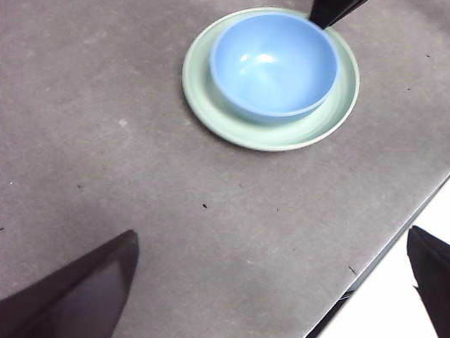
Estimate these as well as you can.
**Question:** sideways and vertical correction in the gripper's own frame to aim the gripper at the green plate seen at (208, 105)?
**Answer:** Left: 0.077 meters, down: 0.041 meters

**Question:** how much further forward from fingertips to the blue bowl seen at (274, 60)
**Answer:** 0.409 meters

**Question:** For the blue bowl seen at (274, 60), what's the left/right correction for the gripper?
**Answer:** Left: 0.001 meters

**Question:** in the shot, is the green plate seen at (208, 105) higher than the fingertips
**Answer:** Yes

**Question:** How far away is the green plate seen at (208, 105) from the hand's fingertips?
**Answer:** 0.341 meters

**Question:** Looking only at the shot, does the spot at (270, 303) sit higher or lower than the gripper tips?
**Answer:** Lower

